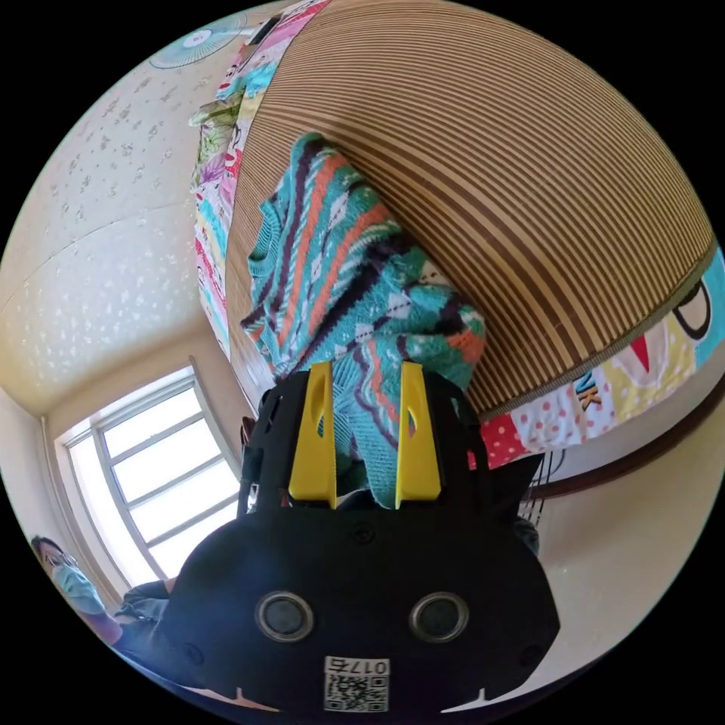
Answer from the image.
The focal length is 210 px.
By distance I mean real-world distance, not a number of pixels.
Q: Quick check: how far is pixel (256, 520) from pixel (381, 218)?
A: 203 mm
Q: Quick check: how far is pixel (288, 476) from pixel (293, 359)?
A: 328 mm
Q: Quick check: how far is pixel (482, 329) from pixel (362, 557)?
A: 139 mm
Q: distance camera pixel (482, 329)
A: 127 mm
